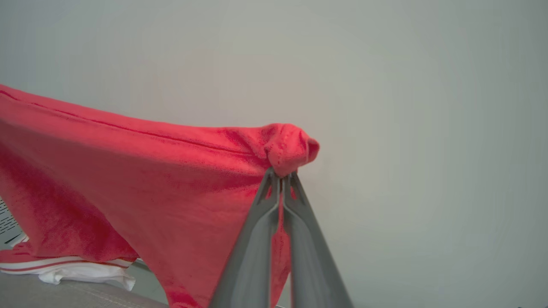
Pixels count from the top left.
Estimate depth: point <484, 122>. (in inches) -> Point <484, 122> sits about 8.1 inches away.
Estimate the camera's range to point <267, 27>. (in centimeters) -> Close to 20.8 centimeters.
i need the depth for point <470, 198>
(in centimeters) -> Maybe 25.1 centimeters.
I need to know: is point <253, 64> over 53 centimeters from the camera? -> no
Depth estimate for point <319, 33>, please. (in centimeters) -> Approximately 20.1 centimeters.
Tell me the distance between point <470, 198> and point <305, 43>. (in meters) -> roughly 0.273 meters
